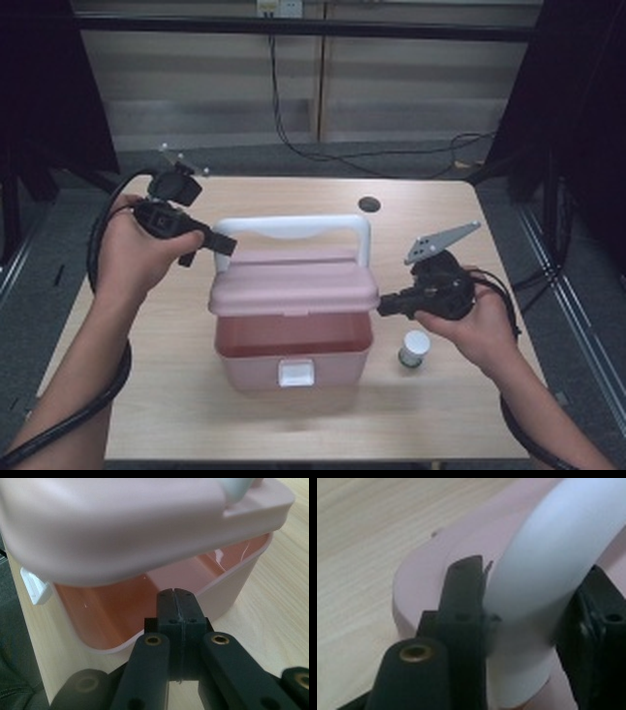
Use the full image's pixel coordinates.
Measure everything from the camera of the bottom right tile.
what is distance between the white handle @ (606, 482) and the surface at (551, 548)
The direct distance between the white handle @ (606, 482) and the surface at (551, 548) works out to 1.9 cm.

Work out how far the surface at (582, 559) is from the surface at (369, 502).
The distance from the surface at (582, 559) to the surface at (369, 502) is 27.5 cm.

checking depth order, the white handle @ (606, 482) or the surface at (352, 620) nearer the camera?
Of the white handle @ (606, 482) and the surface at (352, 620), the shallower in depth is the white handle @ (606, 482).

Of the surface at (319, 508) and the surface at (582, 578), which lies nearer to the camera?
Of the surface at (319, 508) and the surface at (582, 578), the one in front from the camera's view is the surface at (582, 578).

